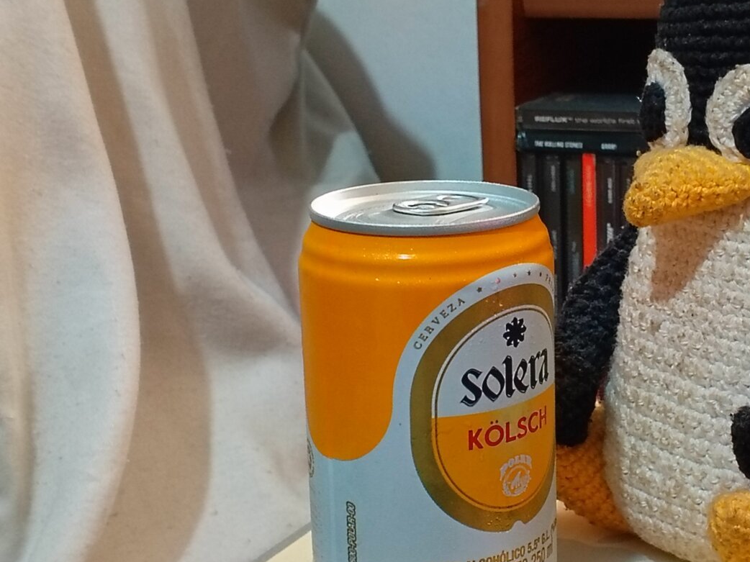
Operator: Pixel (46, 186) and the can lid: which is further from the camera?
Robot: pixel (46, 186)
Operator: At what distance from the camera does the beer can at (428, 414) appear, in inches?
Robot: 15.0
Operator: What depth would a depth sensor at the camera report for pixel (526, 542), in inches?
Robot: 15.8
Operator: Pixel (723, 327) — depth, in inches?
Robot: 15.9
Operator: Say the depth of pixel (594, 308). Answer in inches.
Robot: 17.4
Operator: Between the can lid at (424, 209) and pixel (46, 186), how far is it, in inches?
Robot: 5.9
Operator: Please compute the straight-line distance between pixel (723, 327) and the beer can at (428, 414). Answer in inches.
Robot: 2.9
